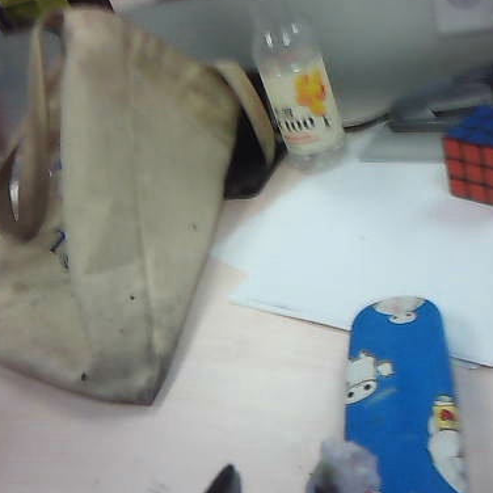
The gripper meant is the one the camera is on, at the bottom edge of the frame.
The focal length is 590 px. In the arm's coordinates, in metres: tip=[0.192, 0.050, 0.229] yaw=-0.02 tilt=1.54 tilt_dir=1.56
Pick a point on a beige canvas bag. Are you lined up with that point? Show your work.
Beige canvas bag: pixel (114, 218)
Spot straight below the gripper: below the picture
Offset right in the picture ≈ -0.209 m
Offset up in the picture ≈ 0.345 m
Picture right, in the arm's axes = (cos(yaw), sin(yaw)) = (cos(-0.02), sin(-0.02)) = (1.000, -0.020)
Picture up, in the arm's axes = (-sin(yaw), cos(yaw)) = (0.020, 1.000)
Move = offset right × picture right + offset up × picture up = -0.209 × (1.000, -0.020) + 0.345 × (0.020, 1.000) = (-0.202, 0.349) m
Target = tip + move = (0.192, 0.050) + (-0.202, 0.349) = (-0.010, 0.399) m
Length of the move = √((-0.202)² + 0.349²) = 0.403 m
Lined up (within 0.02 m)? 0.403 ≥ 0.02, so no
